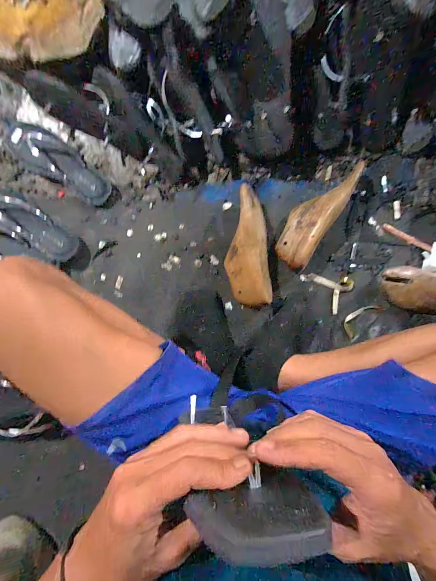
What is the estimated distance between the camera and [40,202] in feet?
1.92

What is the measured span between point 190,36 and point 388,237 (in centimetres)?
51.1

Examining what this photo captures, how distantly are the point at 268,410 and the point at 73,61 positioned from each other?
2.243 feet

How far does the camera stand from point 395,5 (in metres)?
0.44

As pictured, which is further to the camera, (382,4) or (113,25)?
(113,25)

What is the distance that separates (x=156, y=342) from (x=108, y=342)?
69mm

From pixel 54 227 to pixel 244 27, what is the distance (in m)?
0.50

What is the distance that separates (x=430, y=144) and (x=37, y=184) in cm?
79.3

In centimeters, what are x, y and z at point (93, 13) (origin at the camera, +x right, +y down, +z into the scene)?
(-21.6, -48.2, 50.3)

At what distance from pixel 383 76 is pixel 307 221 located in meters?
0.28

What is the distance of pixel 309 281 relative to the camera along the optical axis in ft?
1.92

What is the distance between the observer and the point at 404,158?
550mm

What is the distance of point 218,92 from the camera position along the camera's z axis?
1.691 ft

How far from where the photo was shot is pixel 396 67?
491 mm

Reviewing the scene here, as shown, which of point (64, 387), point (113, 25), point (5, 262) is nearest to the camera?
point (5, 262)

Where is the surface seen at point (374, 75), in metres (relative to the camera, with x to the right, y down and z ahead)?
(0.280, -0.383, 0.503)

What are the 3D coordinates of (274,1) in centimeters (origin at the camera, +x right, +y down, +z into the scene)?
(9.3, -47.5, 47.0)

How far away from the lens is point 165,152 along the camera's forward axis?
1.905 feet

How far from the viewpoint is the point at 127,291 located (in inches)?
23.29

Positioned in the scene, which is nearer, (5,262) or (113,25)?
(5,262)

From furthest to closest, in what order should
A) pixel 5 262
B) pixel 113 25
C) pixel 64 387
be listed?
pixel 113 25, pixel 64 387, pixel 5 262

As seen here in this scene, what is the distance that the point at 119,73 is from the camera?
1.728ft
